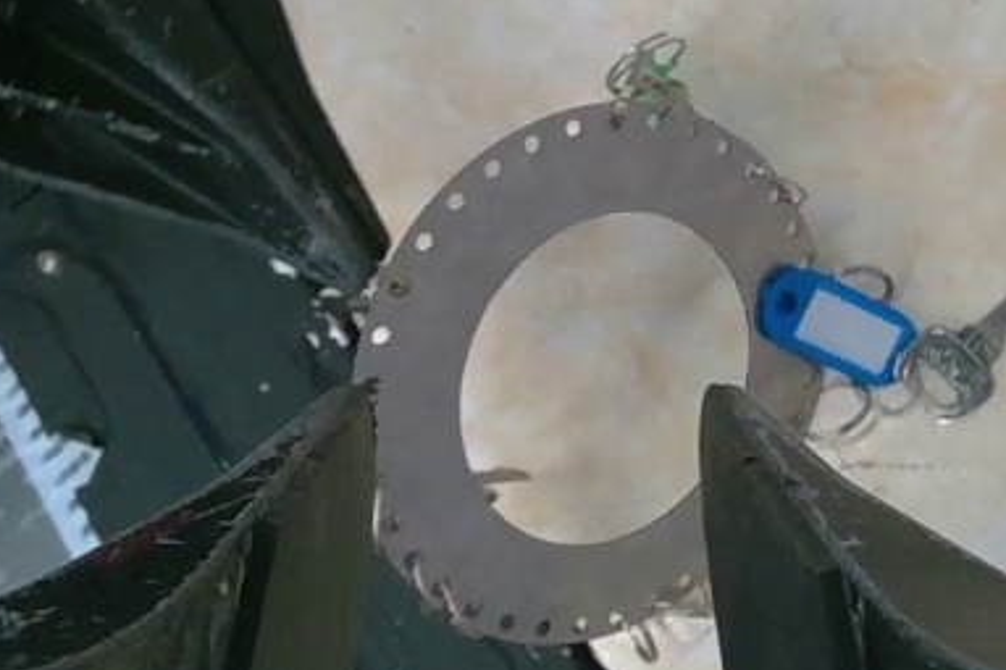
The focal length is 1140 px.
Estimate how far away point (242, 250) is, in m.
0.401
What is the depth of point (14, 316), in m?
0.425
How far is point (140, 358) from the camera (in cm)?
40.1
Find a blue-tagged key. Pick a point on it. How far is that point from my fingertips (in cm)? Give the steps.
Where the fingertips would meet: pixel (537, 412), depth ≈ 14.9 cm
Blue-tagged key: pixel (818, 319), depth ≈ 29.6 cm
Ahead = object depth − fingertip depth = 29.6 − 14.9 = 14.7 cm
Right of the fingertips ≈ 6.9 cm
Down from the fingertips ≈ -0.4 cm
Straight-line distance = √(ahead² + right² + down²) = √(14.7² + 6.9² + (-0.4)²) = 16.2 cm
